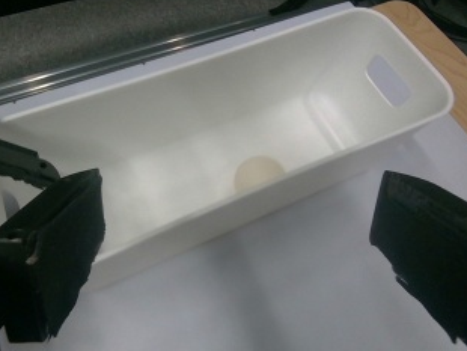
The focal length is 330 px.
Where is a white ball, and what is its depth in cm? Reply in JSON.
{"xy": [258, 172], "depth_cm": 26.9}
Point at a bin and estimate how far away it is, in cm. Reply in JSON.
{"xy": [202, 131], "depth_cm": 28.4}
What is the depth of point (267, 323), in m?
0.230
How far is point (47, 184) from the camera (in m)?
0.167
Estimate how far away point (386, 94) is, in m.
0.318
